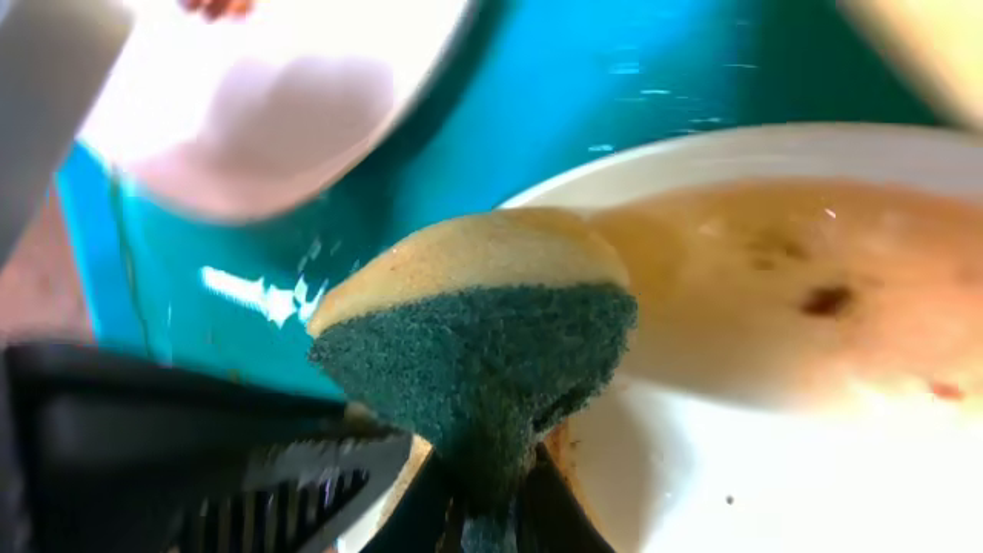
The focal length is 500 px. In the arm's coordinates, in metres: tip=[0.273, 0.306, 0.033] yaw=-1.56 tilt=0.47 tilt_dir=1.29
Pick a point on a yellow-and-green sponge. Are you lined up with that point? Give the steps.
Yellow-and-green sponge: pixel (492, 329)
Spot straight below the gripper: (543, 383)
Error right in the image ≈ 0.008 m (measured parallel to the ground, though from here the point appears left of the landing spot)
Error up in the image ≈ 0.034 m
Image right, in the arm's axes = (cos(yaw), sin(yaw)) = (cos(-1.56), sin(-1.56)) = (0.011, -1.000)
Image up, in the arm's axes = (-sin(yaw), cos(yaw)) = (1.000, 0.011)
Move = error right × image right + error up × image up = 0.008 × (0.011, -1.000) + 0.034 × (1.000, 0.011) = (0.034, -0.008) m
New position = tip + move = (0.273, 0.306) + (0.034, -0.008) = (0.307, 0.298) m
Distance to move = √(0.034² + (-0.008)²) = 0.035 m
Lined up (within 0.02 m)? 0.035 ≥ 0.02, so no
